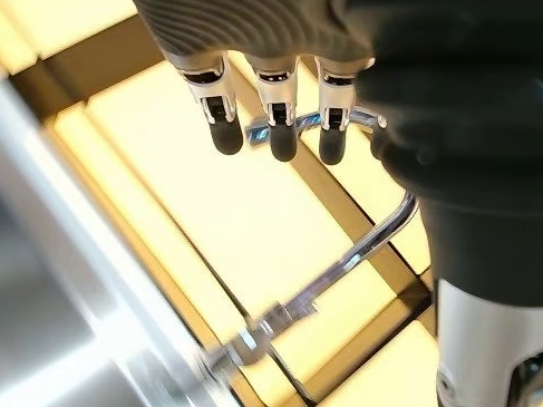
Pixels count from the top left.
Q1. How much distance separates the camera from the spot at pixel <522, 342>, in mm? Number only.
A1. 62

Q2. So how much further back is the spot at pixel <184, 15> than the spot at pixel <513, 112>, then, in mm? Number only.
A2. 34

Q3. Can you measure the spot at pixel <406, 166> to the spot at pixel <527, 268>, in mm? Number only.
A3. 28

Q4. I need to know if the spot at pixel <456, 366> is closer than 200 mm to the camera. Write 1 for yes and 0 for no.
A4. 1

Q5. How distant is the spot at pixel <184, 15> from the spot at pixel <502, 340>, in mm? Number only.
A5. 96

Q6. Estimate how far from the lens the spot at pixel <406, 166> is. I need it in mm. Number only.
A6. 64

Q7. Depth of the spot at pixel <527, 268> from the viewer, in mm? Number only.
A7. 57

